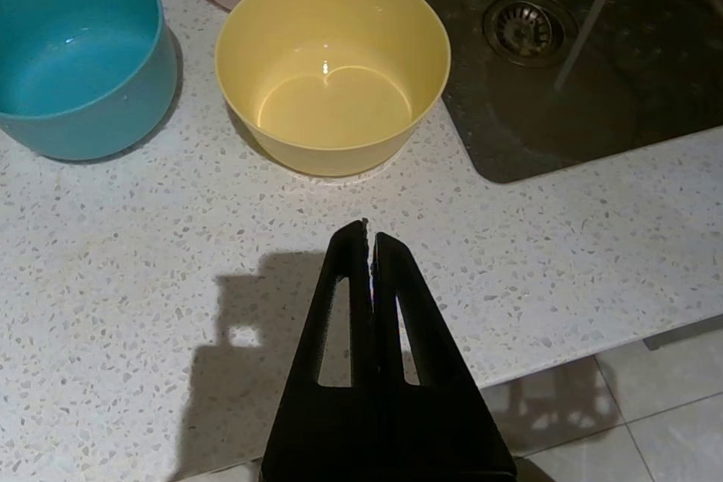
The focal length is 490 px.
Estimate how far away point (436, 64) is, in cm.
26.5
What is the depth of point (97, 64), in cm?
31.0
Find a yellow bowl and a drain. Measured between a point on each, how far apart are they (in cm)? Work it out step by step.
Yellow bowl: pixel (334, 50), depth ≈ 31.1 cm
Drain: pixel (528, 24), depth ≈ 32.2 cm
Gap across the image ≈ 13.1 cm
Depth gap = 32.2 − 31.1 = 1.1 cm
Total distance = √(gap across the image² + depth gap²) = √(13.1² + 1.1²) = 13.1 cm
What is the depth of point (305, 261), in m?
0.27
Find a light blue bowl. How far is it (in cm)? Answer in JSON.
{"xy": [57, 52], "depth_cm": 31.2}
